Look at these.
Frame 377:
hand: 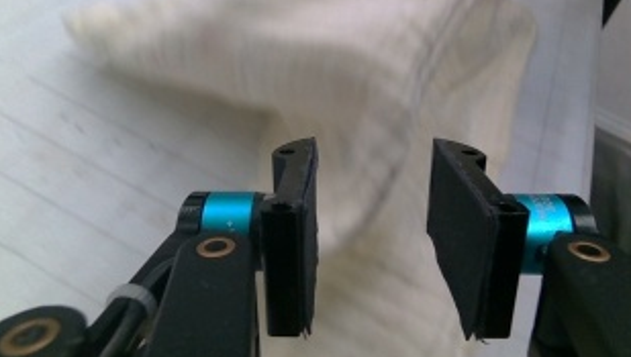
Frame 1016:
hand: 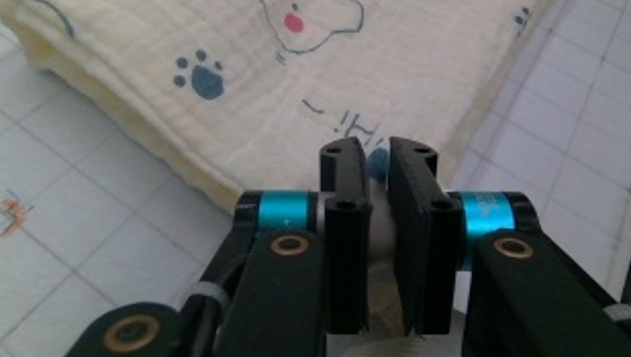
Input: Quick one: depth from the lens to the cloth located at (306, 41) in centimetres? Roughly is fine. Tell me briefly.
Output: It's 16 cm away.
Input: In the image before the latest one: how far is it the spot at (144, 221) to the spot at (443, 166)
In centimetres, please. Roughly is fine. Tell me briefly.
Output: My estimate is 11 cm.
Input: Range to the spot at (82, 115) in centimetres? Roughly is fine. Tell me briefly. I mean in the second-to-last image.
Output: I'd say 18 cm.
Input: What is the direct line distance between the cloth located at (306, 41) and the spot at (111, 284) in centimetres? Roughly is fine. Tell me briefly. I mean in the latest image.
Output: I'd say 10 cm.
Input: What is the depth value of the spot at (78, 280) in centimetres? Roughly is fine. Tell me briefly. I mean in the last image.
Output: Depth: 11 cm.
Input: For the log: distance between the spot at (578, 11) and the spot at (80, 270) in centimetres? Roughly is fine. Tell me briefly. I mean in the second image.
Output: It comes to 22 cm.
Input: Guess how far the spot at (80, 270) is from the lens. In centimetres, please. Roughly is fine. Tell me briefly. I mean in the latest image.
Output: It's roughly 11 cm from the lens.
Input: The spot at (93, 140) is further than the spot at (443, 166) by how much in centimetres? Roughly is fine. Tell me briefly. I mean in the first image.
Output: 8 cm.
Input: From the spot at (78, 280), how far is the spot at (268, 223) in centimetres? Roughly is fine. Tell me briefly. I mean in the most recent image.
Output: Best guess: 6 cm.
